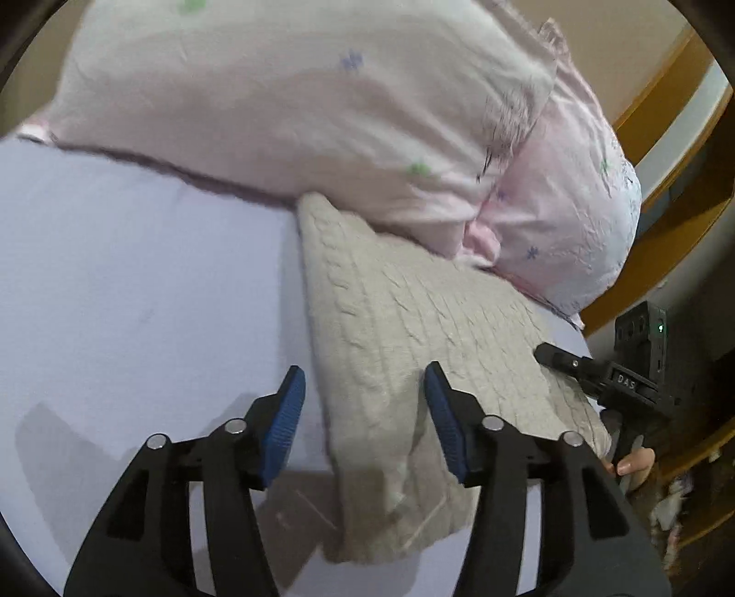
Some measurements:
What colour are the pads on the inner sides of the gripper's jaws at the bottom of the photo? Dark blue
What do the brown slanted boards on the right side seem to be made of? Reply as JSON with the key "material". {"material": "wood"}
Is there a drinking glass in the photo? No, there isn't.
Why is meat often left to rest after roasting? Resting lets the juices settle back through the meat, so less runs out when it is cut.
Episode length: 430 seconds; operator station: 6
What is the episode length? 430 seconds
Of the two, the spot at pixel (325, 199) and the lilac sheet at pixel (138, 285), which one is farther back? spot at pixel (325, 199)
